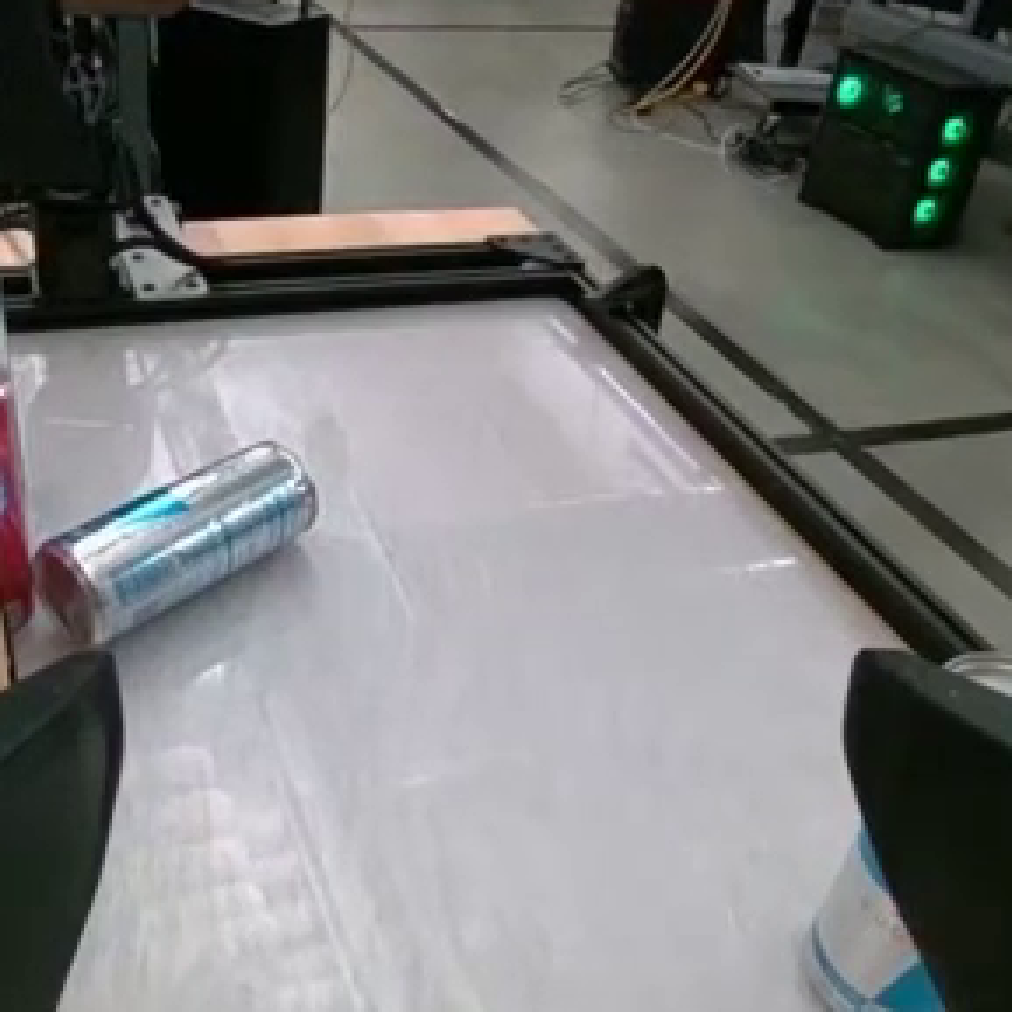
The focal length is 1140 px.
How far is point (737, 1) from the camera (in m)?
4.789
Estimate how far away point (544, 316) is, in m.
0.855
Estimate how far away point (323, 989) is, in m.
0.391
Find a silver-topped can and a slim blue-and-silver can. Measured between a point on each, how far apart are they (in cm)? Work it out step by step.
Silver-topped can: at (194, 530), depth ≈ 52.1 cm
Slim blue-and-silver can: at (863, 968), depth ≈ 37.8 cm
Difference across the image ≈ 28.6 cm
Depth difference = 52.1 - 37.8 = 14.3 cm
Total distance = sqrt(difference across the image^2 + depth difference^2) = sqrt(28.6^2 + 14.3^2) = 32.0 cm
